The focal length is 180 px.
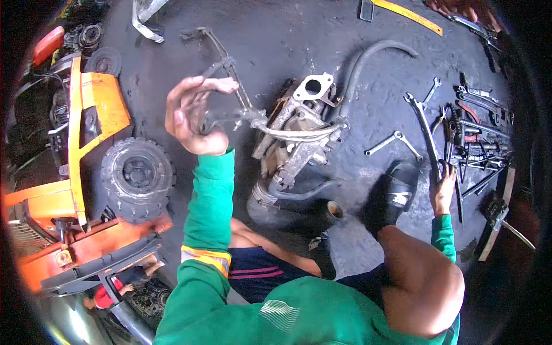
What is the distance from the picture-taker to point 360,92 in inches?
18.01

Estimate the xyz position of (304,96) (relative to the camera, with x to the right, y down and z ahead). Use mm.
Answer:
(73, -190, 405)

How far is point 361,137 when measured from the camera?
50.9 centimetres

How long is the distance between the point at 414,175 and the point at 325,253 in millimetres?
448

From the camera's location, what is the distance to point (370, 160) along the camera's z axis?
0.52 meters

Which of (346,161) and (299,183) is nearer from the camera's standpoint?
(346,161)

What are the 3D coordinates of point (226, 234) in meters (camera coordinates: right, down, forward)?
(-0.097, 0.124, 0.334)

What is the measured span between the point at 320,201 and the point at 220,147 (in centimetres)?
45.1

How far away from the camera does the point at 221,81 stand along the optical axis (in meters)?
0.20

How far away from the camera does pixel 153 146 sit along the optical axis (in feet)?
2.88

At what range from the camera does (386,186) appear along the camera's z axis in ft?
1.61

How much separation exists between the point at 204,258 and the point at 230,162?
179 mm

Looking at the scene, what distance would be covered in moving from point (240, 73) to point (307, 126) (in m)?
0.41

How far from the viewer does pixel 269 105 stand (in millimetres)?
573

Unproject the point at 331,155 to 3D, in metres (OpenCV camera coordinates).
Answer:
(0.186, -0.058, 0.562)

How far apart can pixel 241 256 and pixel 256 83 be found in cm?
56.9

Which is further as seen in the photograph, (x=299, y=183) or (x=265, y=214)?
(x=299, y=183)

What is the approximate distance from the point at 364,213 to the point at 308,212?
0.21m

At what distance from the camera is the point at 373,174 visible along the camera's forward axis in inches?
20.99

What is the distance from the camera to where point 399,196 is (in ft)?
1.49
